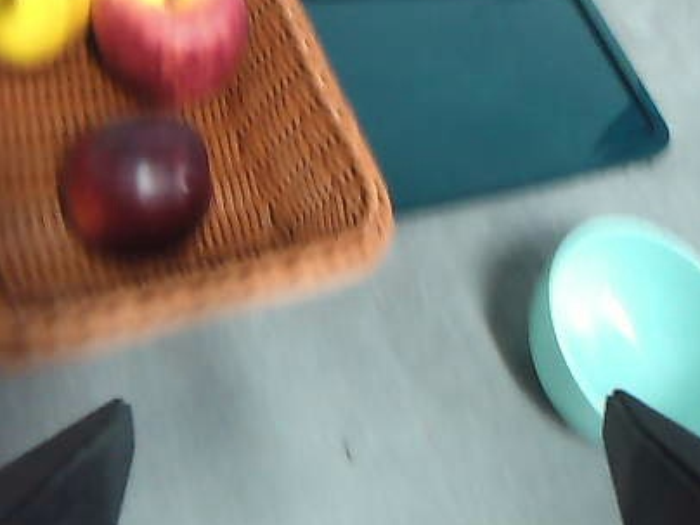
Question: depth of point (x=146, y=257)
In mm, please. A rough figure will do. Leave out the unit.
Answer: 353

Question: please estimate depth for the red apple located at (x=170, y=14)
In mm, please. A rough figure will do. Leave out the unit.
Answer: 347

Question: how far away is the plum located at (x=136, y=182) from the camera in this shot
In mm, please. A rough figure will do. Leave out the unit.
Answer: 320

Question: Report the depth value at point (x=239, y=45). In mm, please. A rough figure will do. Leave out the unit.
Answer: 371

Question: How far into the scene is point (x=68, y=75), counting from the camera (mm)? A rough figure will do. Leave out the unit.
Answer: 390

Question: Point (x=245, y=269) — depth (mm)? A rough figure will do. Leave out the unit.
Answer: 323

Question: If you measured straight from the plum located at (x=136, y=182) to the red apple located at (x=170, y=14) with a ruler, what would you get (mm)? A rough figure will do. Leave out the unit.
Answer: 83

